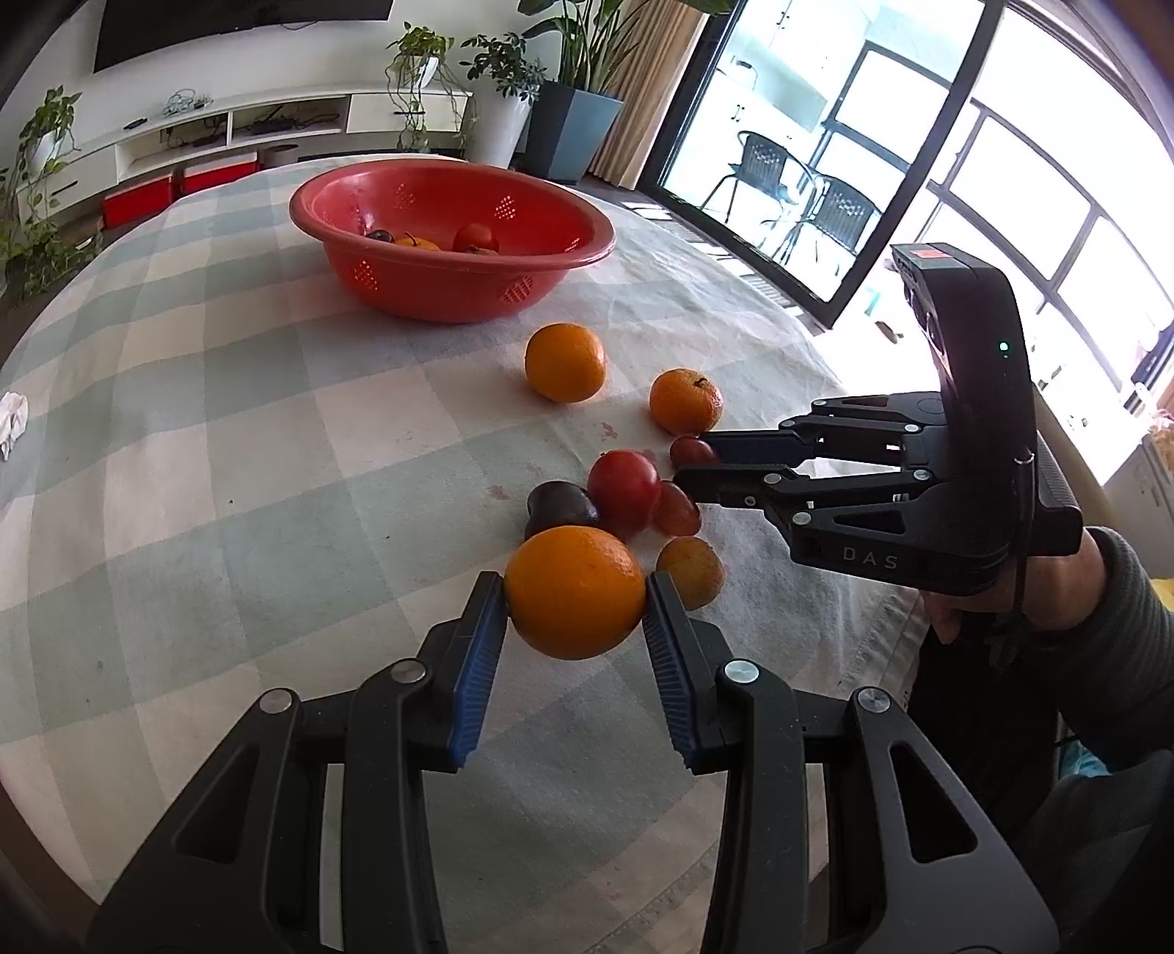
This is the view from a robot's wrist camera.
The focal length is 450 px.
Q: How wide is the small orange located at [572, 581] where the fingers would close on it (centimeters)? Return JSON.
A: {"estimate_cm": 3.4}
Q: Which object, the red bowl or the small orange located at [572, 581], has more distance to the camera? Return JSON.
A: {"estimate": "red bowl"}
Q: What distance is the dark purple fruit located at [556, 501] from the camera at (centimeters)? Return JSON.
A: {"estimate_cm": 15.7}
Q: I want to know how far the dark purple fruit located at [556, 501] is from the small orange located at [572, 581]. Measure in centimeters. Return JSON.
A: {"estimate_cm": 5.6}
